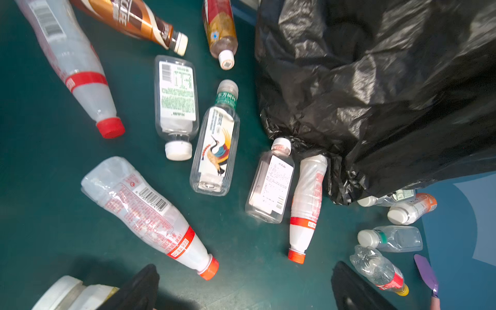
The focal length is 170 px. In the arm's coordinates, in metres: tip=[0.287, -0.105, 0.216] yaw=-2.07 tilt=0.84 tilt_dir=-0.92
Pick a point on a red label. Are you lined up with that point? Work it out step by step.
Red label: pixel (80, 79)
Where the gripper would land if lowered vertically: (193, 239)
Error right in the picture ≈ -0.155 m
Error up in the picture ≈ 0.186 m
Picture right, in the arm's axes = (cos(yaw), sin(yaw)) = (cos(-2.07), sin(-2.07)) = (-0.479, -0.878)
Picture up, in the arm's axes = (-sin(yaw), cos(yaw)) = (0.878, -0.479)
Move = error right × picture right + error up × picture up = -0.155 × (-0.479, -0.878) + 0.186 × (0.878, -0.479) = (0.238, 0.047) m
Target = tip + move = (0.287, -0.105) + (0.238, 0.047) = (0.525, -0.058) m
Length of the move = √(0.238² + 0.047²) = 0.243 m
Lined up (within 0.02 m)? 0.243 ≥ 0.02, so no
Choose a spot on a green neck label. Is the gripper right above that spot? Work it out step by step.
Green neck label: pixel (226, 98)
Where the gripper would land if lowered vertically: (193, 239)
Error right in the picture ≈ 0.039 m
Error up in the picture ≈ 0.216 m
Picture right, in the arm's axes = (cos(yaw), sin(yaw)) = (cos(-2.07), sin(-2.07)) = (-0.479, -0.878)
Picture up, in the arm's axes = (-sin(yaw), cos(yaw)) = (0.878, -0.479)
Move = error right × picture right + error up × picture up = 0.039 × (-0.479, -0.878) + 0.216 × (0.878, -0.479) = (0.171, -0.138) m
Target = tip + move = (0.287, -0.105) + (0.171, -0.138) = (0.458, -0.243) m
Length of the move = √(0.171² + (-0.138)²) = 0.220 m
Lined up (within 0.02 m)? 0.220 ≥ 0.02, so no
